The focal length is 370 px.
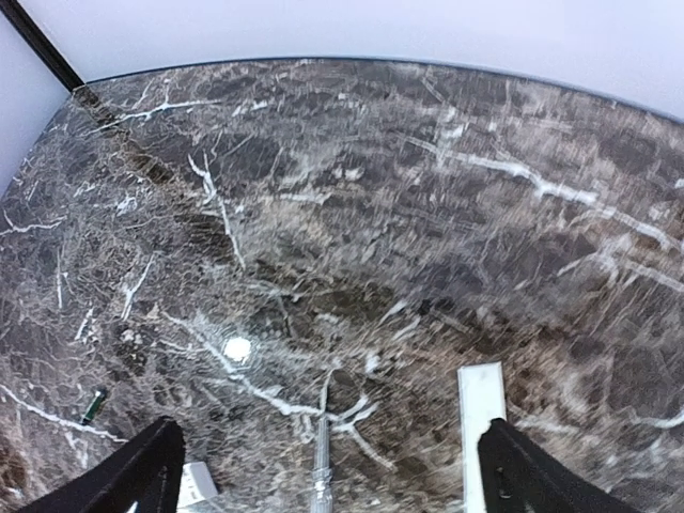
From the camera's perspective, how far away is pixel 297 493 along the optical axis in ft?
0.724

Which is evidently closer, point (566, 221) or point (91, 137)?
point (566, 221)

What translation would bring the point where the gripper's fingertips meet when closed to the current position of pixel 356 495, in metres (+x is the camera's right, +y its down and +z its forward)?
(0.016, 0.110, 0.120)

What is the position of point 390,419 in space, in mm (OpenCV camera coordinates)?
(40, 111, 232)

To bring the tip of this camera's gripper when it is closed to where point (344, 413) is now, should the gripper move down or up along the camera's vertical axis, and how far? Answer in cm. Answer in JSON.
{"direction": "down", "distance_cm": 5.7}

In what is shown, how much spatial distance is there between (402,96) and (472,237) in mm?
176

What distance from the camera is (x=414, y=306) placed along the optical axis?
262 millimetres

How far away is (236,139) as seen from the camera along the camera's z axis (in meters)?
0.375

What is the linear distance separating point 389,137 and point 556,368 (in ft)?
0.813

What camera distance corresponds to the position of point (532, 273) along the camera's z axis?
0.828ft

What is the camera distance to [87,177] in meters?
0.420

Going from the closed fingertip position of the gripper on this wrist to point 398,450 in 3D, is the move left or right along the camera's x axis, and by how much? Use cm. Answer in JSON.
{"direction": "right", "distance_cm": 4.4}

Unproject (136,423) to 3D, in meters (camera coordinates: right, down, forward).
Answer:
(-0.169, 0.144, 0.264)

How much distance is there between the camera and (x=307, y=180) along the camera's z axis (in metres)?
0.331

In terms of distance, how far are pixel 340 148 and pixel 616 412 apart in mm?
328

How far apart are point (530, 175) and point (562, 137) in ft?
0.222

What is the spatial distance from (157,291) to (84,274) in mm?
119

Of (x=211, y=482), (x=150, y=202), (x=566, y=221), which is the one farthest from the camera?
(x=150, y=202)

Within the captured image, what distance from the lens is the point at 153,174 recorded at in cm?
38.4

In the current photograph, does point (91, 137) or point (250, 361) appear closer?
point (250, 361)

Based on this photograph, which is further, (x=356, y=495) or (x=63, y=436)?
(x=63, y=436)

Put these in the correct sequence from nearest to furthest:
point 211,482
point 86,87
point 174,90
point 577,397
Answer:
point 577,397 → point 211,482 → point 174,90 → point 86,87

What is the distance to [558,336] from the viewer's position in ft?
0.749

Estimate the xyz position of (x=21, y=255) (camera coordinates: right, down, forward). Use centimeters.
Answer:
(-44.3, -0.2, 39.4)

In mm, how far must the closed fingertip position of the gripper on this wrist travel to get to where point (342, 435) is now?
157

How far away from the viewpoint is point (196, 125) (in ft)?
1.324

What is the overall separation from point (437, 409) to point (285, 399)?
0.108 m
